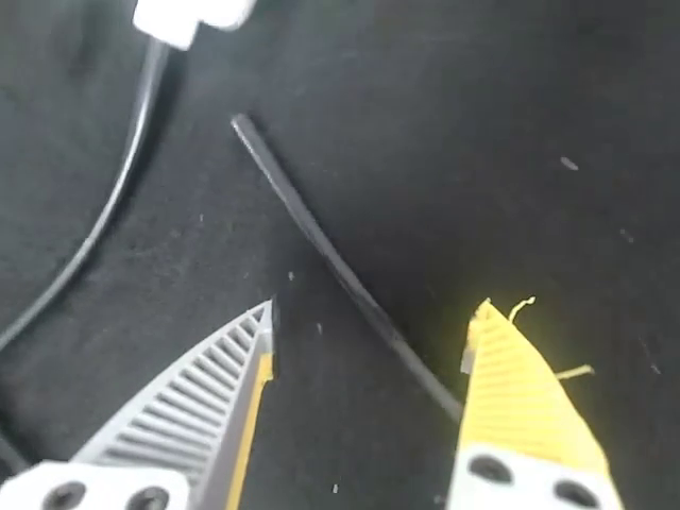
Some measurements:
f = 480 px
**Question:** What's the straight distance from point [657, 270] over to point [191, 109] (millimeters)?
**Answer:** 133 millimeters

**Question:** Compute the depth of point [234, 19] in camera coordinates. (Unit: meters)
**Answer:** 0.102 meters

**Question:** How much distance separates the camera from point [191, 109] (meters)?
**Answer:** 0.113 meters

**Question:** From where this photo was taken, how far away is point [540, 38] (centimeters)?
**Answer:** 11.6 centimeters

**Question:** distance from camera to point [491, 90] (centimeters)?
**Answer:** 11.9 centimeters

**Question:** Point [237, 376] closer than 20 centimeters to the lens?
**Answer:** yes

